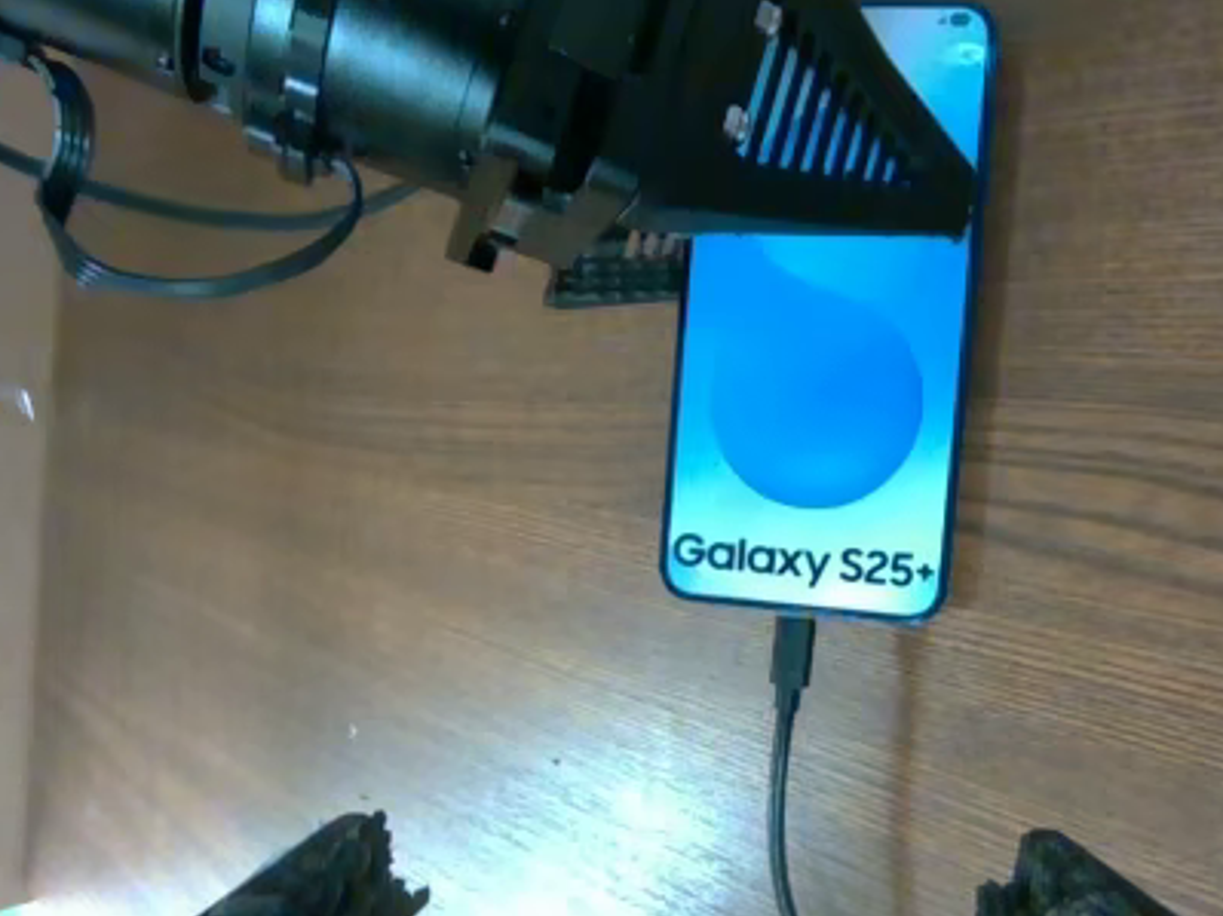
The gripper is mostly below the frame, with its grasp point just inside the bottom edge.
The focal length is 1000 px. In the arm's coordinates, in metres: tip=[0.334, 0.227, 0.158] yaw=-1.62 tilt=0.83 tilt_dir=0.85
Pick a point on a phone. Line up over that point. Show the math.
Phone: pixel (826, 317)
Going straight down, the gripper lands at: (1197, 694)
Gap right in the image ~ -0.087 m
Gap up in the image ~ 0.095 m
Image right, in the arm's axes = (cos(yaw), sin(yaw)) = (cos(-1.62), sin(-1.62)) = (-0.049, -0.999)
Image up, in the arm's axes = (-sin(yaw), cos(yaw)) = (0.999, -0.049)
Move = gap right * image right + gap up * image up = -0.087 * (-0.049, -0.999) + 0.095 * (0.999, -0.049) = (0.099, 0.082) m
New position = tip + move = (0.334, 0.227) + (0.099, 0.082) = (0.433, 0.309) m
Distance to move = sqrt(0.099**2 + 0.082**2) = 0.129 m
Lined up already (within 0.02 m)? 0.129 >= 0.02, so no
